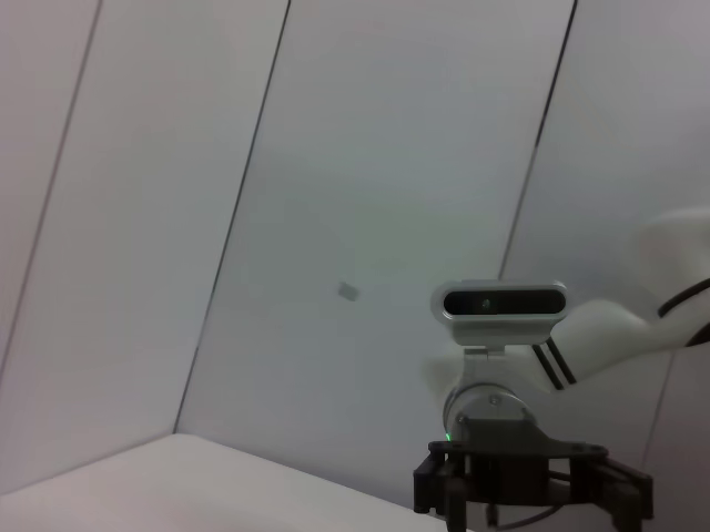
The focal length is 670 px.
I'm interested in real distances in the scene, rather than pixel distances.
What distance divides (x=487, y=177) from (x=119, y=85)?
0.494m

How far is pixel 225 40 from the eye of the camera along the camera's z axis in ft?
2.849

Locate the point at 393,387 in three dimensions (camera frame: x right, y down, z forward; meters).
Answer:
(0.063, 0.164, 0.935)

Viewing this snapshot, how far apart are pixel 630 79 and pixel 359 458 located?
0.626 metres

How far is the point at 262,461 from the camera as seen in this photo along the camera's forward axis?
931 millimetres

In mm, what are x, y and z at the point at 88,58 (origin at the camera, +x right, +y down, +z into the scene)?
(-243, -198, 638)

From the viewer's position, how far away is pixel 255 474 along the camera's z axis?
0.878m

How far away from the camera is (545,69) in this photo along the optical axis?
94.1 centimetres

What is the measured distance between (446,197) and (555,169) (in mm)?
149

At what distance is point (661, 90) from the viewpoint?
894mm

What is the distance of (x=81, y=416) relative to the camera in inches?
29.49

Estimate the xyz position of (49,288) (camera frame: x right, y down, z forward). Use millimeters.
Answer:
(-286, 19, 654)

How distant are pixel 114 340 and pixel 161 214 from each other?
6.19 inches

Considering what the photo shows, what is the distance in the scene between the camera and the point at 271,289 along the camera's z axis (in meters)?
0.961

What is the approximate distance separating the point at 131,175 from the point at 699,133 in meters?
0.716

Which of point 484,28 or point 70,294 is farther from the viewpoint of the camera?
point 484,28

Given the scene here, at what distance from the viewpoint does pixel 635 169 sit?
906mm

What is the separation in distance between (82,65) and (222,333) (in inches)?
17.37

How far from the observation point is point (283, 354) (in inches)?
37.63

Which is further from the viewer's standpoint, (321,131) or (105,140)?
(321,131)
